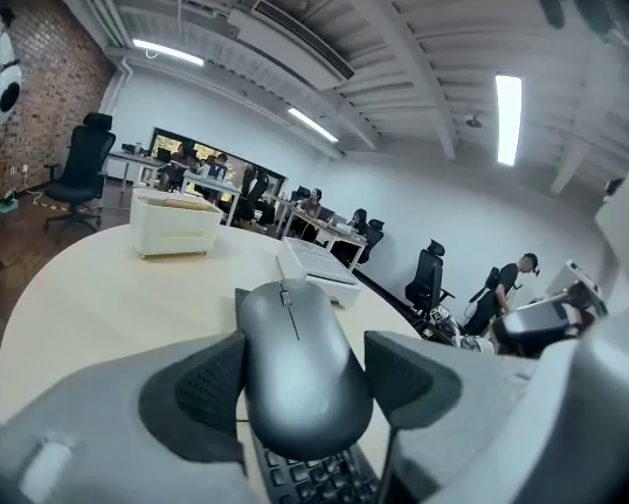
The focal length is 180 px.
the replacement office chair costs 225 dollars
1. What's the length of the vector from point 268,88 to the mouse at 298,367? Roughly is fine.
approx 4.6 m
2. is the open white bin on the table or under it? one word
on
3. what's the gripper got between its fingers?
a dark grey computer mouse
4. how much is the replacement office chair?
225 dollars
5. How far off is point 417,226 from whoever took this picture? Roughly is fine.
The depth is 2.8 m.
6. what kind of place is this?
an office or workshop
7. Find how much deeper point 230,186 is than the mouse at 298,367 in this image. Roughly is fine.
2.3 m more distance.
